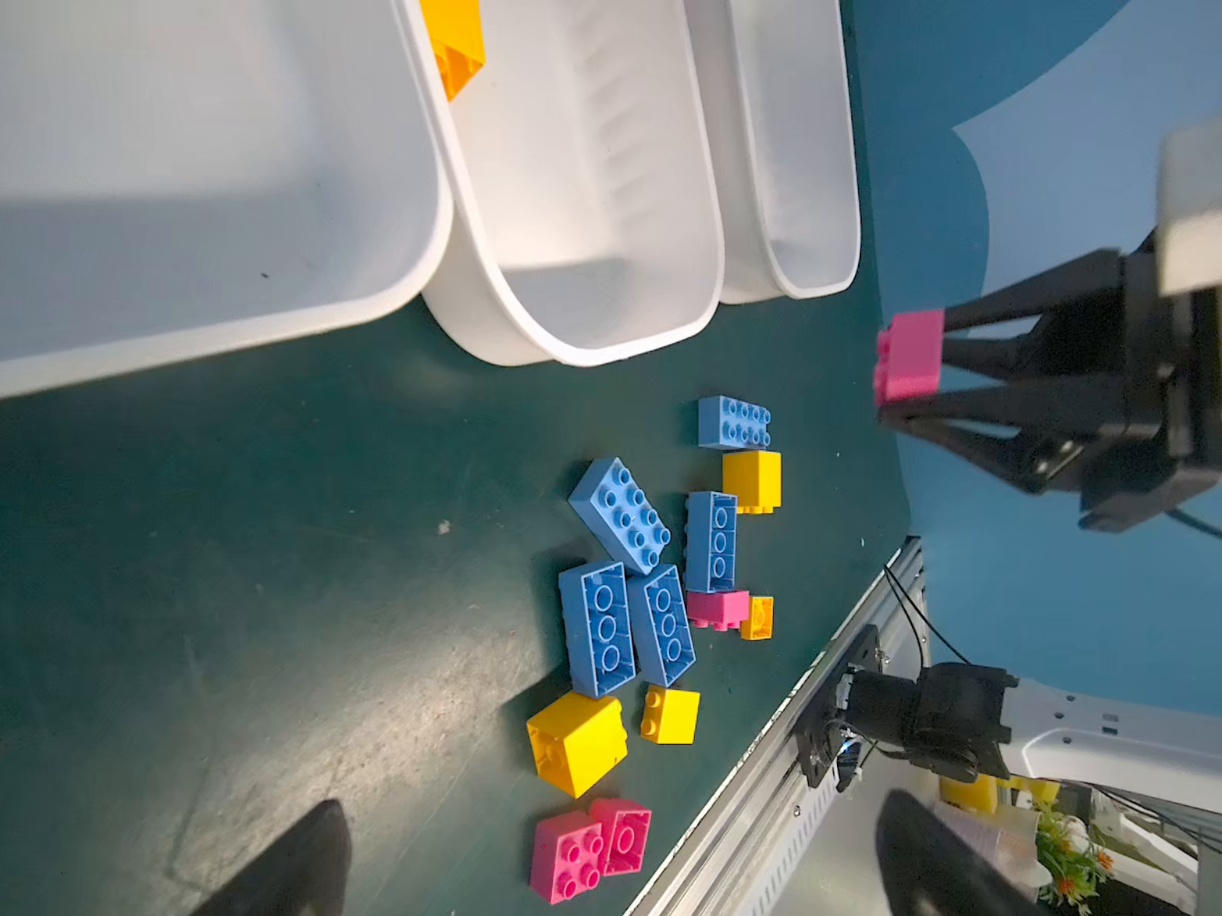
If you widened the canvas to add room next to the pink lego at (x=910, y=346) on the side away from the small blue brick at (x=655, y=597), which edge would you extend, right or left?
right

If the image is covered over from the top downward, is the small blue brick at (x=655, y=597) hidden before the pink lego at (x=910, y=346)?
no

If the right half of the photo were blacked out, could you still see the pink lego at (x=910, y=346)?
no

